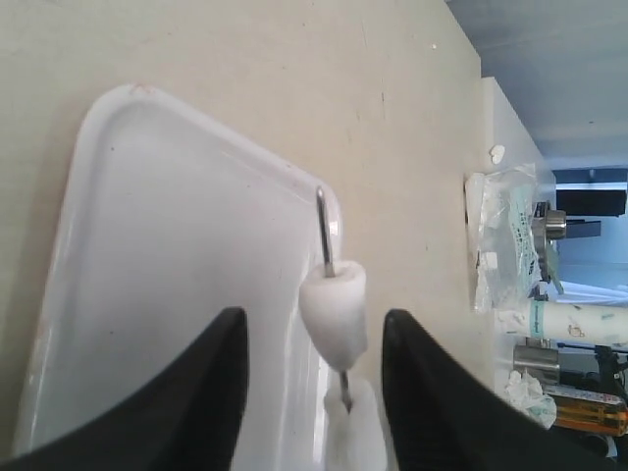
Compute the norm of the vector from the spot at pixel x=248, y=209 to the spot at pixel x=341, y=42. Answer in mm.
178 millimetres.
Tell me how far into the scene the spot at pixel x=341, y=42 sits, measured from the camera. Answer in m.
0.364 metres.
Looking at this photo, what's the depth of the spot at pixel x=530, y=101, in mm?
1300 millimetres.
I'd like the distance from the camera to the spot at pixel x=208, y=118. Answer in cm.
21.8 centimetres.
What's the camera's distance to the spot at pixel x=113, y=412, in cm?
7.3 centimetres.
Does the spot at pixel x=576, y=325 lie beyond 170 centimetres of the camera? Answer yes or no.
No.
